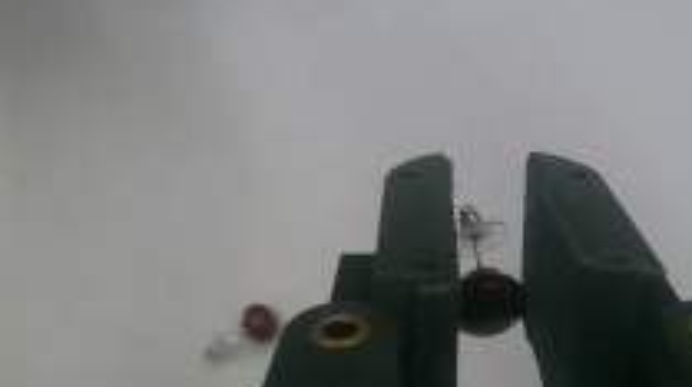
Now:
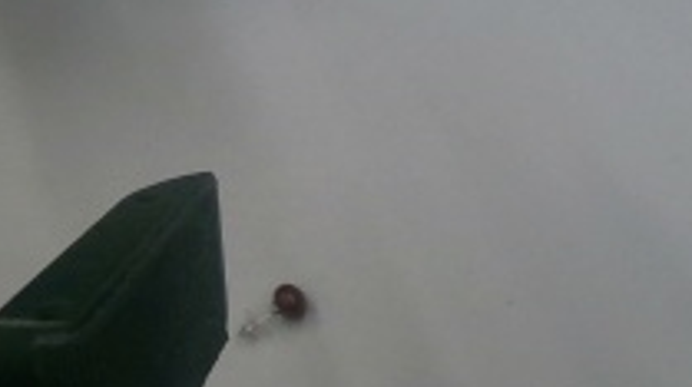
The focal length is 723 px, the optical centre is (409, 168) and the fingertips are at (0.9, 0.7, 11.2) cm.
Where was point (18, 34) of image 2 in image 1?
out of view
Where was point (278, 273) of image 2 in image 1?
[249, 292]
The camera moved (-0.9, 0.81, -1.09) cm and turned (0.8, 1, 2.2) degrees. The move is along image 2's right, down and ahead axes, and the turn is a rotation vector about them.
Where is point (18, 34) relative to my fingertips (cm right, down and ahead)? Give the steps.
Match in image 1: out of view, so can't triangulate
Depth by eye ~ 27.8 cm
Right of the camera ~ -15.2 cm
Down from the camera ~ -5.2 cm
From the fingertips = (right, down, depth) - fingertips = (-15.2, -5.2, 27.8) - (0.9, 0.7, 11.2) = (-16.1, -5.9, 16.6) cm
Between the fingers? no
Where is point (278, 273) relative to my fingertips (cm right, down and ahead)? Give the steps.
Match in image 1: (249, 292)
Lens distortion: small
With the camera's turn undone = (249, 292) rotated by (-0.8, -1, -2.2) degrees = (240, 309)
Shift in x = 240 - 278 = -38 px
Pixels from centre = 240 - 409 = -169 px
Depth = (focal length * move right - pixels from centre * move ahead) / shift = (723 * (-0.9) - (-169) * (-1.09)) / (-38) = (-650.7 - 184.21) / (-38) = -834.91 / (-38) = 22.0 cm
Right of the camera = (x - centre x) * depth / focal length = (278 - 409) * 22.0 / 723 = -4.0 cm
Down from the camera = (y - centre y) * depth / focal length = (273 - 168) * 22.0 / 723 = 3.2 cm
From the fingertips = (right, down, depth) - fingertips = (-4.0, 3.2, 22.0) - (0.9, 0.7, 11.2) = (-4.9, 2.5, 10.8) cm
Between the fingers? no
